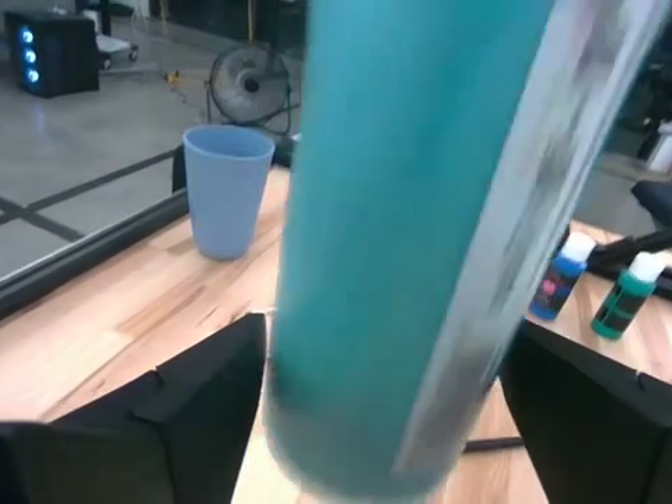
Q1. Estimate the left/right move needed to align the gripper with the small blue bottle at (567, 265).
A1. 21.9 cm to the right

Q2. Is the small blue bottle at (567, 265) beyond where the jaws end up after a 60 cm advance along their pointing direction? Reply YES or NO.
A2. NO

